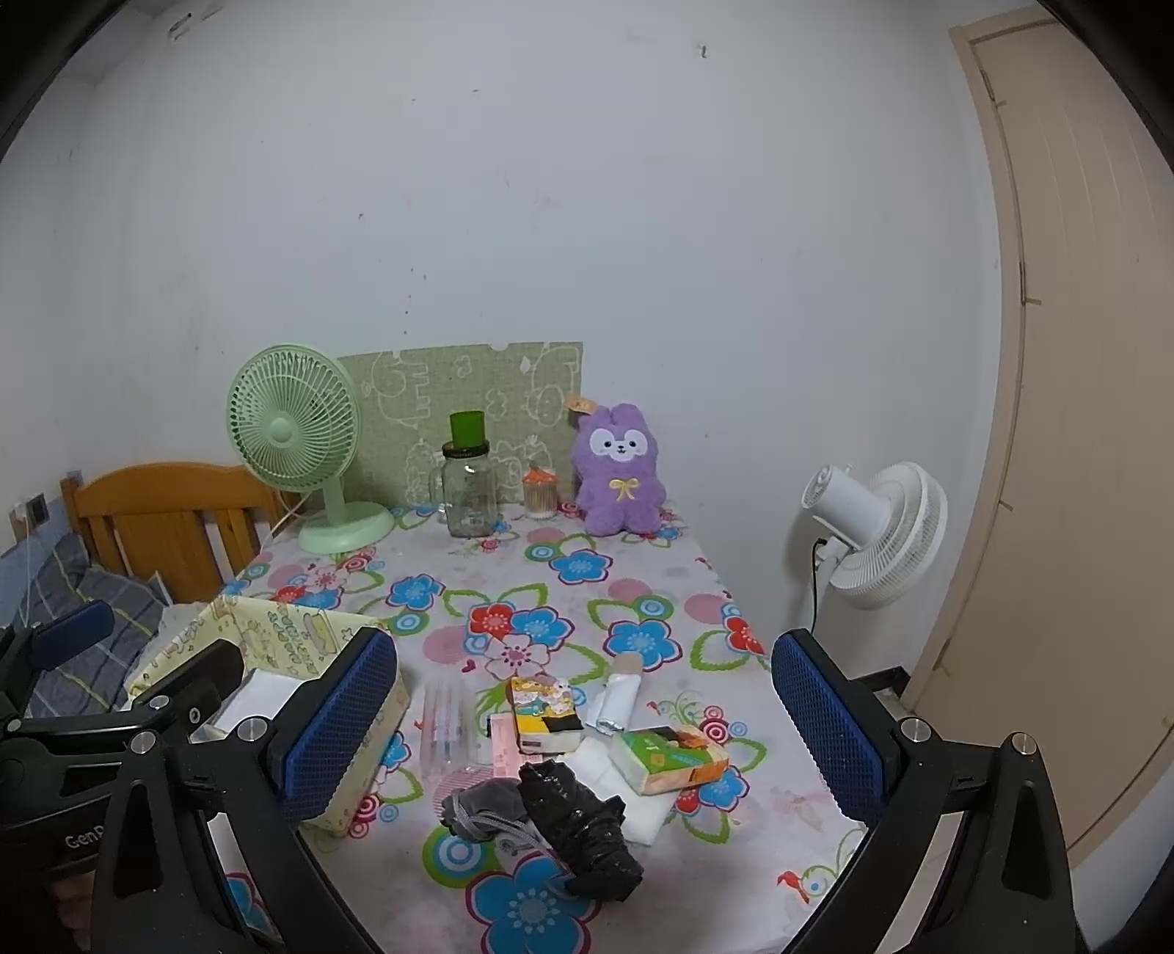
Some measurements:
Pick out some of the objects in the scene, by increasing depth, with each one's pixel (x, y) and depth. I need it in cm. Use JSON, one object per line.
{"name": "black plastic bag", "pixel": [585, 831], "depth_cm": 21.8}
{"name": "green orange tissue pack", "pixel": [662, 759], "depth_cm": 26.4}
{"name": "yellow storage box", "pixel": [296, 641], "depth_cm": 33.5}
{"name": "white tube", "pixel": [610, 712], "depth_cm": 33.9}
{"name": "green desk fan", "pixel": [293, 416], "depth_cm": 49.8}
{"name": "glass jar", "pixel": [464, 486], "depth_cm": 65.0}
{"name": "white fan", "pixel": [886, 533], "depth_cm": 65.2}
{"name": "purple plush toy", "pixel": [614, 456], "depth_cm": 68.7}

